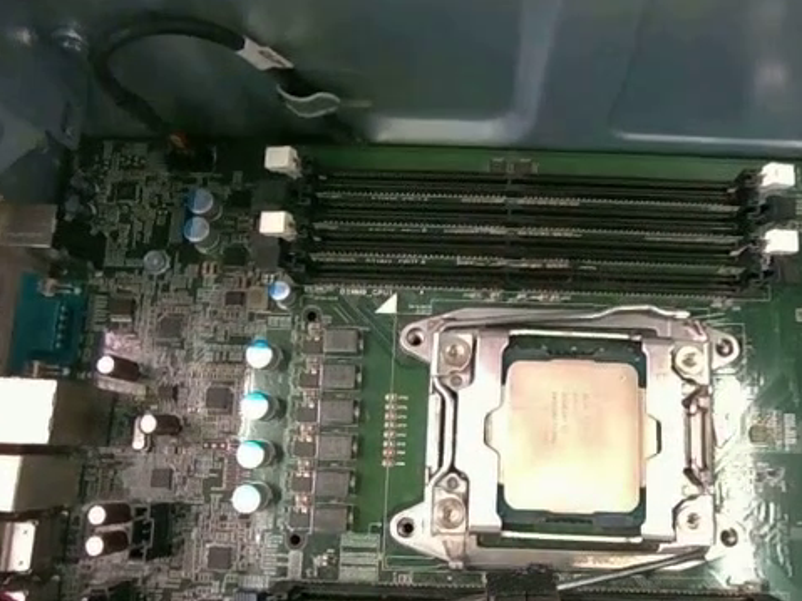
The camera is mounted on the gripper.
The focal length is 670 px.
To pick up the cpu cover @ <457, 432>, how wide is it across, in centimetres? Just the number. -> 8
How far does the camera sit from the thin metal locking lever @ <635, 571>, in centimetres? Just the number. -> 19
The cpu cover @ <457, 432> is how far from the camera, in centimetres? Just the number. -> 19
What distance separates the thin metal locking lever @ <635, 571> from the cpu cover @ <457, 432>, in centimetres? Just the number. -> 6
